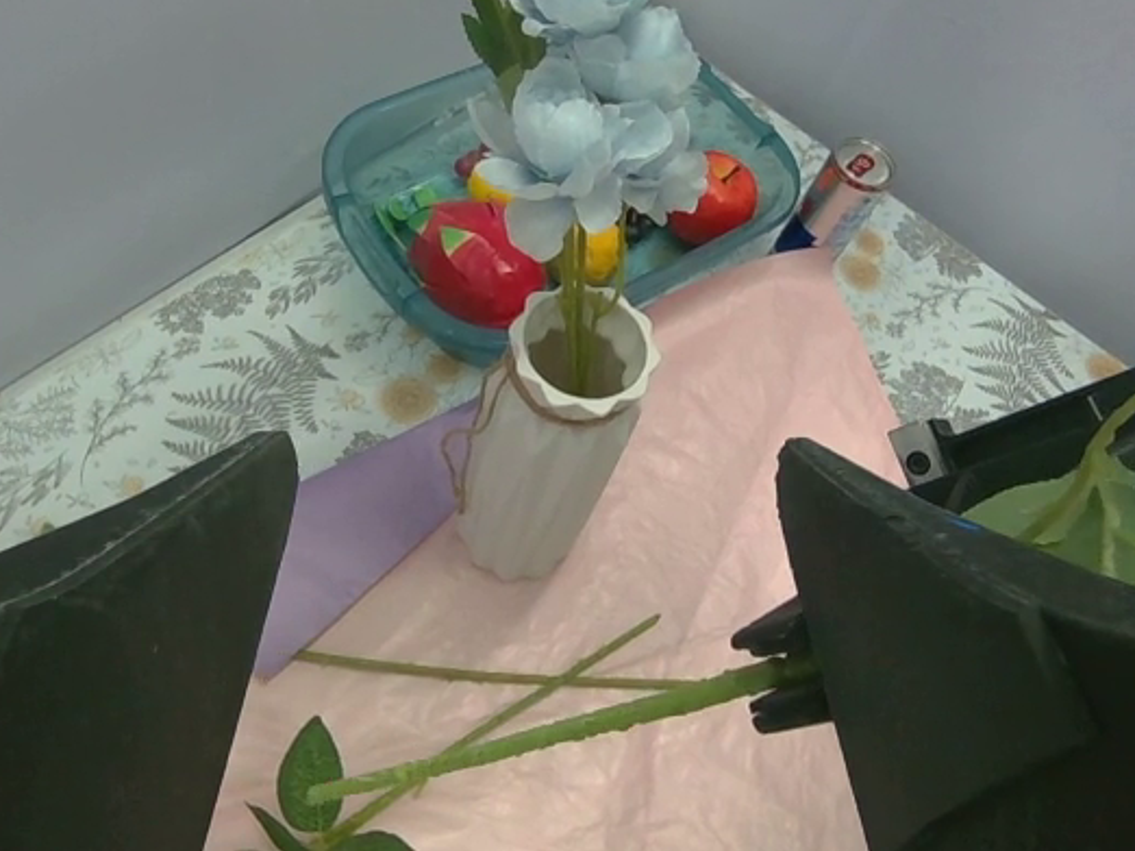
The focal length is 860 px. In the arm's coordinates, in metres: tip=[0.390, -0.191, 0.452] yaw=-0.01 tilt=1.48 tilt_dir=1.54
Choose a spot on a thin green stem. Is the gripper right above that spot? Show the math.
Thin green stem: pixel (749, 680)
Going straight down, the gripper lands at: (415, 787)
Offset right in the picture ≈ 0.039 m
Offset up in the picture ≈ -0.035 m, ignoring height (the point only appears above the landing spot because of the viewpoint)
Picture right, in the arm's axes = (cos(yaw), sin(yaw)) = (cos(-0.01), sin(-0.01)) = (1.000, -0.010)
Picture up, in the arm's axes = (-sin(yaw), cos(yaw)) = (0.010, 1.000)
Move = offset right × picture right + offset up × picture up = 0.039 × (1.000, -0.010) + (-0.035) × (0.010, 1.000) = (0.039, -0.035) m
New position = tip + move = (0.390, -0.191) + (0.039, -0.035) = (0.429, -0.226) m
Distance to move = √(0.039² + (-0.035)²) = 0.052 m
Lined up (within 0.02 m)? 0.052 ≥ 0.02, so no
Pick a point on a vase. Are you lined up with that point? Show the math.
Vase: pixel (546, 449)
Going straight down, the gripper lands at: (415, 787)
Offset right in the picture ≈ 0.044 m
Offset up in the picture ≈ 0.126 m
Picture right, in the arm's axes = (cos(yaw), sin(yaw)) = (cos(-0.01), sin(-0.01)) = (1.000, -0.010)
Picture up, in the arm's axes = (-sin(yaw), cos(yaw)) = (0.010, 1.000)
Move = offset right × picture right + offset up × picture up = 0.044 × (1.000, -0.010) + 0.126 × (0.010, 1.000) = (0.045, 0.126) m
New position = tip + move = (0.390, -0.191) + (0.045, 0.126) = (0.435, -0.065) m
Distance to move = √(0.045² + 0.126²) = 0.134 m
Lined up (within 0.02 m)? 0.134 ≥ 0.02, so no
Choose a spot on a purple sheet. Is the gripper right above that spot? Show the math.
Purple sheet: pixel (364, 514)
Going straight down, the gripper lands at: (415, 787)
Offset right in the picture ≈ -0.048 m
Offset up in the picture ≈ 0.161 m
Picture right, in the arm's axes = (cos(yaw), sin(yaw)) = (cos(-0.01), sin(-0.01)) = (1.000, -0.010)
Picture up, in the arm's axes = (-sin(yaw), cos(yaw)) = (0.010, 1.000)
Move = offset right × picture right + offset up × picture up = -0.048 × (1.000, -0.010) + 0.161 × (0.010, 1.000) = (-0.046, 0.161) m
New position = tip + move = (0.390, -0.191) + (-0.046, 0.161) = (0.344, -0.030) m
Distance to move = √((-0.046)² + 0.161²) = 0.167 m
Lined up (within 0.02 m)? 0.167 ≥ 0.02, so no
